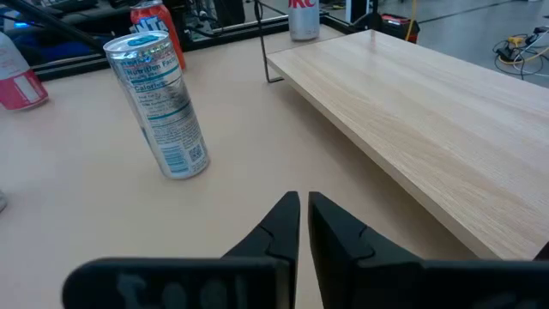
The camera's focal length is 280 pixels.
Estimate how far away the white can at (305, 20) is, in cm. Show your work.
Physical span ≈ 6.5 cm
Edge pixels: (288, 20), (319, 20)
Apparent span = 319 − 288 = 31 px
Depth = focal length × physical span / apparent span = 280 × 6.5 / 31 = 58.7 cm
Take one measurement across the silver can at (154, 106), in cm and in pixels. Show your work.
Physical span ≈ 4.8 cm
Edge pixels: (135, 114), (188, 94)
Apparent span = √((188 − 135)² + (114 − 94)²) = 57 px
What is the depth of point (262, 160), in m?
0.294
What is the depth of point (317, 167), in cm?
27.6
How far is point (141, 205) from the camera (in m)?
0.263
